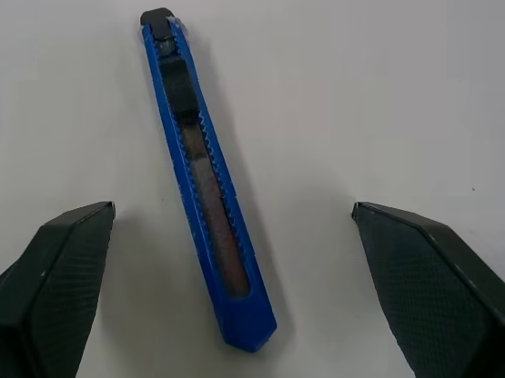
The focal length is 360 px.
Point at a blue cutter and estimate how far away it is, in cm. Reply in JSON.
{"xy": [241, 303], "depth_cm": 9.1}
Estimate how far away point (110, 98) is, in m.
0.125
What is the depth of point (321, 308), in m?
0.097
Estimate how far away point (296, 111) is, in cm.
12.1
